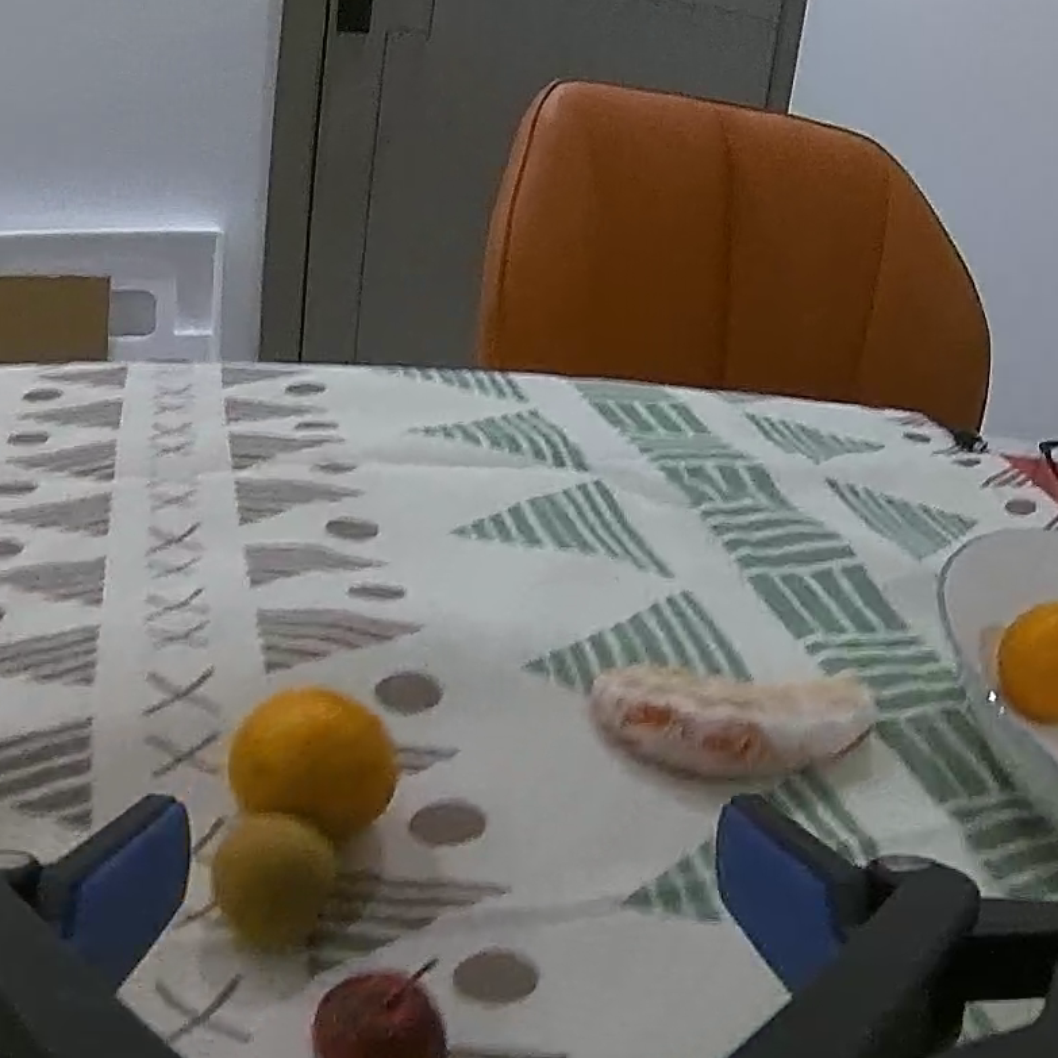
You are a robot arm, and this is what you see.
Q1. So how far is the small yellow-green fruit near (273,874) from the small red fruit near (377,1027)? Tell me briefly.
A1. Around 41 millimetres, point to point.

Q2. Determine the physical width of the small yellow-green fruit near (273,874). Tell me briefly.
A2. 26 millimetres wide.

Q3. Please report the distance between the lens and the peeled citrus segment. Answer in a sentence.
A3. It's 260 millimetres away.

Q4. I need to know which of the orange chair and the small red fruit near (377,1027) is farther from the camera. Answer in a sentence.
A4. That's the orange chair.

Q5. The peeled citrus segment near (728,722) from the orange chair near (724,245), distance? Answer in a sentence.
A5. It's about 637 millimetres.

